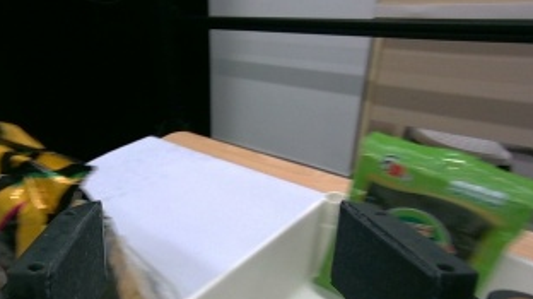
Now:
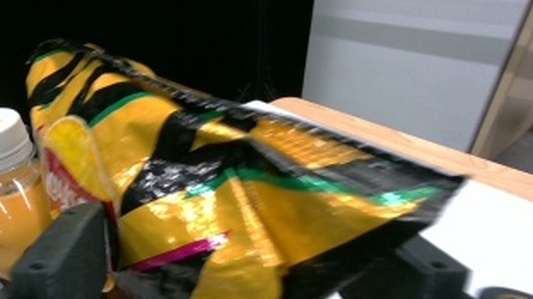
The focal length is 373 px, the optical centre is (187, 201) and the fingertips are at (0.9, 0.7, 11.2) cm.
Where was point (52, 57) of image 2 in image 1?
out of view
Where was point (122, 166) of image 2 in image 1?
out of view
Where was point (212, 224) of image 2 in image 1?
[21, 198]
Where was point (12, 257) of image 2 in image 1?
out of view
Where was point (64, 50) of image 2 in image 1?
out of view
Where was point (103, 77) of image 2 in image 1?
out of view
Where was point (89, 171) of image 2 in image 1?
out of view
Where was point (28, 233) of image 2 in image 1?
out of view
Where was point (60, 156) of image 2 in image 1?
out of view
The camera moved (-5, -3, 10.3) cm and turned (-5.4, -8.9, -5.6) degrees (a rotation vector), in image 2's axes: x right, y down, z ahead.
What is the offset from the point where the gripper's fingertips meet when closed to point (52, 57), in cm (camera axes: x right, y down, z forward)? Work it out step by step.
Match in image 1: out of view, so can't triangulate
Depth by eye ≈ 14.1 cm
Right of the camera = (x - centre x) · depth / focal length = (52 - 187) · 14.1 / 373 = -5.1 cm
Down from the camera = (y - centre y) · depth / focal length = (57 - 201) · 14.1 / 373 = -5.4 cm
Offset = (right, down, depth) - fingertips = (-5.1, -5.4, 14.1) - (0.9, 0.7, 11.2) = (-6.0, -6.1, 2.9) cm
Would closing now pinch that exact spot? no
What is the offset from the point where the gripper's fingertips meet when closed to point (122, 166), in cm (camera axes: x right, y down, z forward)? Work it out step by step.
Match in image 1: out of view, so can't triangulate
Depth by eye ≈ 8.0 cm
Right of the camera = (x - centre x) · depth / focal length = (122 - 187) · 8.0 / 373 = -1.4 cm
Down from the camera = (y - centre y) · depth / focal length = (166 - 201) · 8.0 / 373 = -0.8 cm
Offset = (right, down, depth) - fingertips = (-1.4, -0.8, 8.0) - (0.9, 0.7, 11.2) = (-2.3, -1.5, -3.2) cm
Would closing now pinch that exact spot? no
